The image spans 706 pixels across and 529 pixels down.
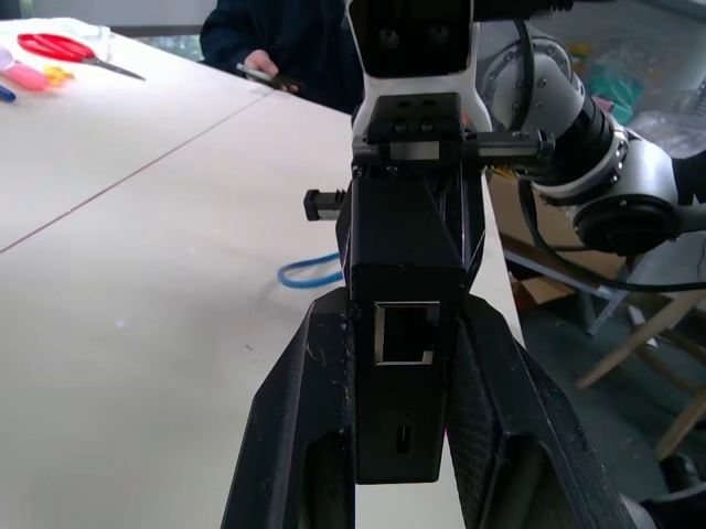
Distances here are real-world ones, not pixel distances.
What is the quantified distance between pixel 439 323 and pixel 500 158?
0.086m

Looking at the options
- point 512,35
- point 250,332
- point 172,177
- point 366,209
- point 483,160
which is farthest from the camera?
point 172,177

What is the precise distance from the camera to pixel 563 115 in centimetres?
24.9

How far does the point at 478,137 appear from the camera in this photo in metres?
0.145

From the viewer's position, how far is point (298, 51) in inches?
34.96

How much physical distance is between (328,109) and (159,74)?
0.911 feet

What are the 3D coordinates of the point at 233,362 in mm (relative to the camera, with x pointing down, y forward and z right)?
(59, 269, -74)

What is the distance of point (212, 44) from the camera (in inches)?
34.58

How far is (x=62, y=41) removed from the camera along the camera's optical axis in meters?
0.609

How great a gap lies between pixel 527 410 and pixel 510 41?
0.229 m

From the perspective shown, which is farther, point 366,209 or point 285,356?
point 366,209

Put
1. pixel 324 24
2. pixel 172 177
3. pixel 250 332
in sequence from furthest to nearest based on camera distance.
pixel 324 24
pixel 172 177
pixel 250 332

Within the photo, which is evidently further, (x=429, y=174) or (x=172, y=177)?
(x=172, y=177)

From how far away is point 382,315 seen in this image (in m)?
0.080

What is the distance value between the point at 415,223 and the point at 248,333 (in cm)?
22.1

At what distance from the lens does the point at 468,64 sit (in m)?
0.155

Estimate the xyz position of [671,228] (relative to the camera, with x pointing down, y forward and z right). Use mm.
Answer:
(-25, 274, 202)

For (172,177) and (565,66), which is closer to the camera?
(565,66)

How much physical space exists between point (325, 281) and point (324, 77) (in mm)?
688

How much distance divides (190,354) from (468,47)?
8.71 inches

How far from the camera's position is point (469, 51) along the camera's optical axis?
0.151m

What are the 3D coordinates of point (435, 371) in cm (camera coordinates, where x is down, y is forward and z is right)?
(2.0, 8.4, 1.6)

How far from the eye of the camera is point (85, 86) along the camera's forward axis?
1.739ft
